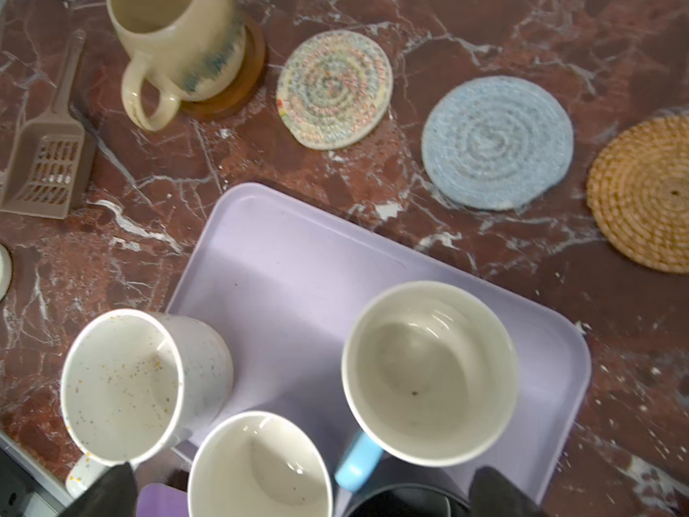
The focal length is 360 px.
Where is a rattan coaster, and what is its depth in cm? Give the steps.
Location: (681, 186)
Endpoints: (681, 116), (681, 273)
Apparent size = 273 - 116 = 157 px
Actual size ~ 10.7 cm
Distance from the camera = focal length * actual size / apparent size = 360 * 10.7 / 157 = 24.5 cm
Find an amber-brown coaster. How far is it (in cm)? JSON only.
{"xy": [230, 99], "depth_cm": 34.3}
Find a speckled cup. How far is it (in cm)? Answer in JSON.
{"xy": [148, 365], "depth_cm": 31.4}
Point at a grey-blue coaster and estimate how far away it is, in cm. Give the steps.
Location: (497, 144)
Endpoints: (497, 76), (497, 209)
Apparent size = 209 - 76 = 133 px
Actual size ~ 10.4 cm
Distance from the camera = focal length * actual size / apparent size = 360 * 10.4 / 133 = 28.2 cm
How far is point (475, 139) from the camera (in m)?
0.289
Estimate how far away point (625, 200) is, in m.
0.259
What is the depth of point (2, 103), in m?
0.432
